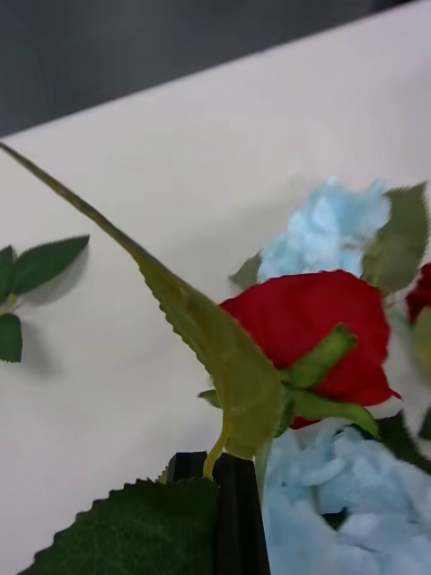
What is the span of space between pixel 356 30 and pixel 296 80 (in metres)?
0.140

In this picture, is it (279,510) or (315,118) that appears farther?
(315,118)

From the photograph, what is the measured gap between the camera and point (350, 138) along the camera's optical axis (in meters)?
0.386

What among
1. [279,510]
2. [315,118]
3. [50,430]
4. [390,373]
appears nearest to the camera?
[279,510]

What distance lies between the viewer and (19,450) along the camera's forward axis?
243mm

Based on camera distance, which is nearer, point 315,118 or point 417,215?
point 417,215

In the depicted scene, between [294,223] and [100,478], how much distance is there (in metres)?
0.222

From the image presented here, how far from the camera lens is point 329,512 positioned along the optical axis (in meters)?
0.216

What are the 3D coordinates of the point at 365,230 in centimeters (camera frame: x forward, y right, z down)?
(25.6, 11.1, -4.2)

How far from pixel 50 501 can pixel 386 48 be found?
0.605 meters

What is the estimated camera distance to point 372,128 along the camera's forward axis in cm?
39.5

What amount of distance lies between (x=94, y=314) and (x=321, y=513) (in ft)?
0.697

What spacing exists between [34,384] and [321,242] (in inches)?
9.13

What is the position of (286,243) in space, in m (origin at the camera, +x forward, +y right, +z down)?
(0.243, 0.050, -0.030)

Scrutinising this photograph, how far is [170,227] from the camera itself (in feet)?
1.054

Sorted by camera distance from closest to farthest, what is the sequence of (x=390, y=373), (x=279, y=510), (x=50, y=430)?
(x=279, y=510) < (x=50, y=430) < (x=390, y=373)

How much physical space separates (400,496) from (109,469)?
187mm

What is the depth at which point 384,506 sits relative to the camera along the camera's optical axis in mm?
202

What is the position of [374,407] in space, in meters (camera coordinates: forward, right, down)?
(0.279, 0.129, 0.096)

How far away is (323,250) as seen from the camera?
9.33 inches

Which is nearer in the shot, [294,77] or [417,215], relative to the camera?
[417,215]

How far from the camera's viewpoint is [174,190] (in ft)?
1.105

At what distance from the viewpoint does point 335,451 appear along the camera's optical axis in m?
0.233
